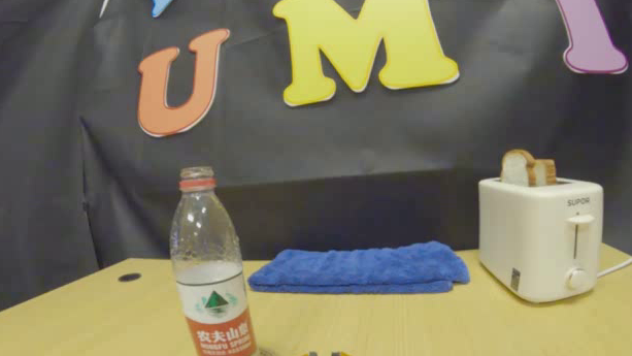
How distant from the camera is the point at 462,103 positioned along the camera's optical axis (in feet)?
1.94

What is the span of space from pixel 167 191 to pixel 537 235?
2.618 feet

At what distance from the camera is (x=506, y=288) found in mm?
424

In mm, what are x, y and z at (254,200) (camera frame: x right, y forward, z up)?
(-139, 757, -55)

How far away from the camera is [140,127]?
82.7 cm

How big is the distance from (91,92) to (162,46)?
0.26 metres

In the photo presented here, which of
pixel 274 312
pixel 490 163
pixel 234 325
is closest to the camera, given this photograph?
pixel 234 325

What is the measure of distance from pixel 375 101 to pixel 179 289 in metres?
0.54

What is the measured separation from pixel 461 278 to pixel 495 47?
1.607 feet

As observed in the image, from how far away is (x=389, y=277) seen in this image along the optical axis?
0.52 m

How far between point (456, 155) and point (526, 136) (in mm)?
148

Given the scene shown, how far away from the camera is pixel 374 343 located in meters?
0.33

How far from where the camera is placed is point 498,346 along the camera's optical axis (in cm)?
27.9

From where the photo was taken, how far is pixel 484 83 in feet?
1.87

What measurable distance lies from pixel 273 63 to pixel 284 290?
1.814 feet

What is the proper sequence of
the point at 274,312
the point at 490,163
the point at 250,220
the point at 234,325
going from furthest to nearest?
the point at 250,220, the point at 490,163, the point at 274,312, the point at 234,325

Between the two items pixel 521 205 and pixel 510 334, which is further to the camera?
pixel 521 205

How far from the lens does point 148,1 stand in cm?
82.6

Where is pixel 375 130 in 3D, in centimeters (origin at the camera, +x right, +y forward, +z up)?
(11.7, 66.1, 10.9)

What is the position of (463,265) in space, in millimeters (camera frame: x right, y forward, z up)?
(245, 506, -156)

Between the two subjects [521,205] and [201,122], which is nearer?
[521,205]

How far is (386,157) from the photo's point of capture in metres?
0.66

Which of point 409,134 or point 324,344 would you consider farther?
point 409,134
